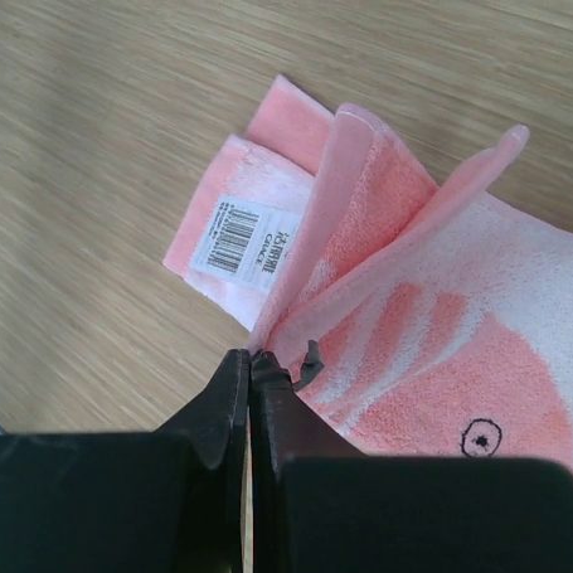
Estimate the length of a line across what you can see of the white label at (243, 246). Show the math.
Actual size: about 5.1 cm
Opposite edges: (231, 281), (258, 204)
Size in the image = sqrt((258 - 231)^2 + (281 - 204)^2) = 82 px
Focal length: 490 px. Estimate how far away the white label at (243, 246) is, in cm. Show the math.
Distance = focal length * actual size / size in the image = 490 * 5.1 / 82 = 30.5 cm
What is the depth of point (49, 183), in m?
0.40
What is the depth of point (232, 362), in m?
0.13
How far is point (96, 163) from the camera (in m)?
0.37
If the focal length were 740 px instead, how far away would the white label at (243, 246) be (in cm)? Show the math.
Distance = focal length * actual size / size in the image = 740 * 5.1 / 82 = 46.0 cm
